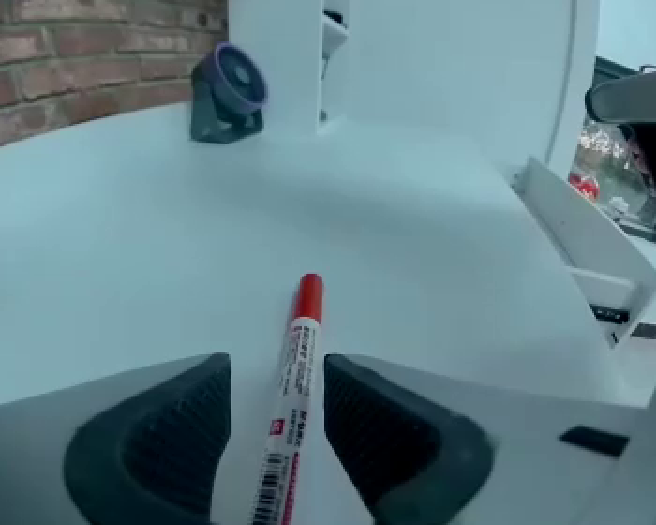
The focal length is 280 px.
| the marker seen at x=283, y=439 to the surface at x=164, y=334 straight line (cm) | 8.8 |
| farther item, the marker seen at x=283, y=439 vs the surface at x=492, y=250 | surface at x=492, y=250 |
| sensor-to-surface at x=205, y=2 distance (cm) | 47.4 |
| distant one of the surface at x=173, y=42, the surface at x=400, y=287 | surface at x=173, y=42 |
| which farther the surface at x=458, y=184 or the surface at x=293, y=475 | surface at x=458, y=184 |
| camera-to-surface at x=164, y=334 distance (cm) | 14.0 |
